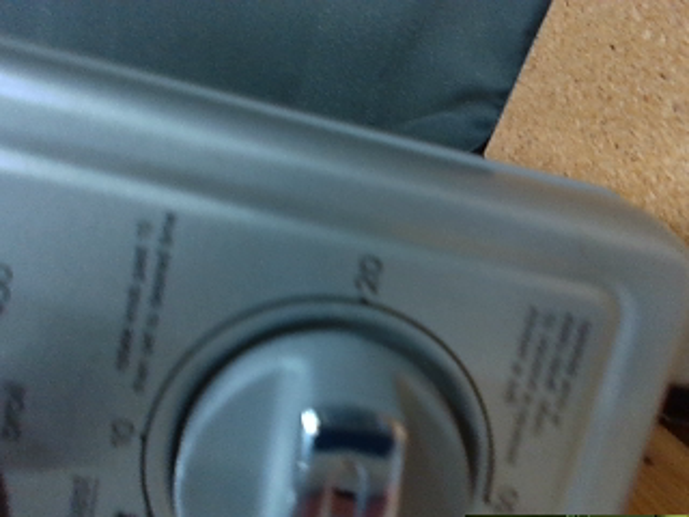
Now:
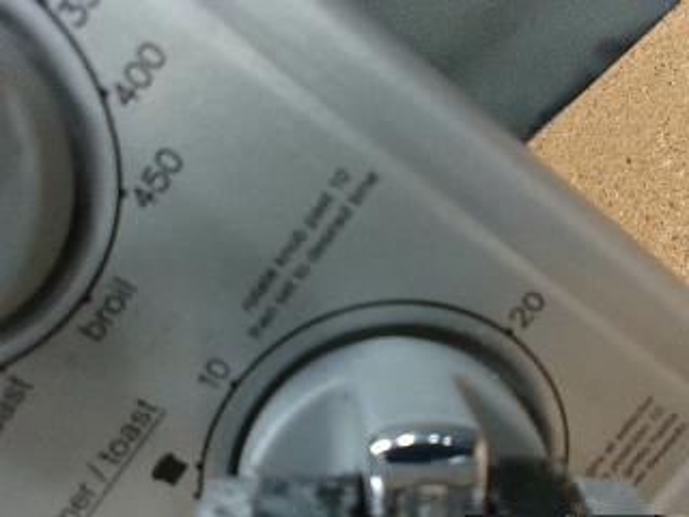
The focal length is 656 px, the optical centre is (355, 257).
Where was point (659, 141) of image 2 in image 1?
[634, 15]
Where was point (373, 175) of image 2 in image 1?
[170, 215]
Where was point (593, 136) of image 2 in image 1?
[575, 36]
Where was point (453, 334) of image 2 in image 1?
[314, 321]
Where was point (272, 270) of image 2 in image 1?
[126, 329]
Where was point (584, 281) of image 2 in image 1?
[412, 227]
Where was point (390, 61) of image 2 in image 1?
[142, 113]
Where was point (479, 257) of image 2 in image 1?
[302, 245]
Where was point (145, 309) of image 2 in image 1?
[39, 401]
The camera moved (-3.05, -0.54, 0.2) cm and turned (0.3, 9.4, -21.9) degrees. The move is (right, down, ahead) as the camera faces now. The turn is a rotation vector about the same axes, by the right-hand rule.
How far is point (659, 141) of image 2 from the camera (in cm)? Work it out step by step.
Match in image 1: (634, 15)
Lens distortion: small
Corrected for the turn = (634, 15) rotated by (-0.3, -9.4, 21.9) degrees = (580, 128)
Shift in x = 580 − 659 = -79 px
Pixels from centre = 580 − 355 = 225 px
Depth = (focal length × move right − pixels from centre × move ahead) ÷ shift = (656 × (-3.05) − 225 × 0.2) ÷ (-79) = (-2000.8 − 45) ÷ (-79) = -2045.8 ÷ (-79) = 25.9 cm
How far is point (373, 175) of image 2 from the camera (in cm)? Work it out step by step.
Match in image 1: (170, 215)
Lens distortion: small
Corrected for the turn = (170, 215) rotated by (-0.3, -9.4, 21.9) degrees = (81, 125)
Shift in x = 81 − 373 = -292 px
Pixels from centre = 81 − 355 = -274 px
Depth = (focal length × move right − pixels from centre × move ahead) ÷ shift = (656 × (-3.05) − (-274) × 0.2) ÷ (-292) = (-2000.8 − (-54.8)) ÷ (-292) = -1946 ÷ (-292) = 6.7 cm
